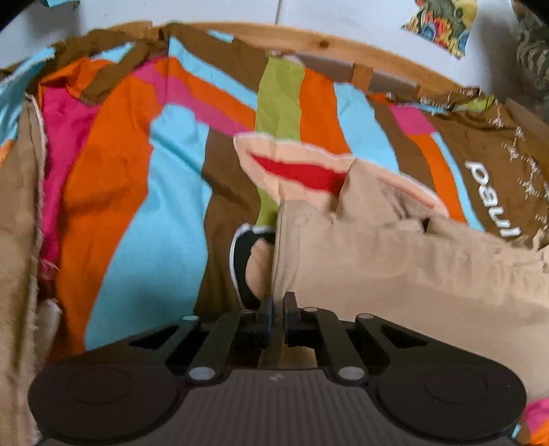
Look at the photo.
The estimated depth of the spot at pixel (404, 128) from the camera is 45.4 cm.
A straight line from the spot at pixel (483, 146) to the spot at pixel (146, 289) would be 69.0 cm long.
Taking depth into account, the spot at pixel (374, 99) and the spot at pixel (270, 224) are 45.3 cm apart.
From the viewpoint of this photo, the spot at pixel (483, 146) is 43.3 cm away.
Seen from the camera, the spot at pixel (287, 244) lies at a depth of 19.7 cm.
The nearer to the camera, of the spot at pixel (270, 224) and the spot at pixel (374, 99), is the spot at pixel (270, 224).
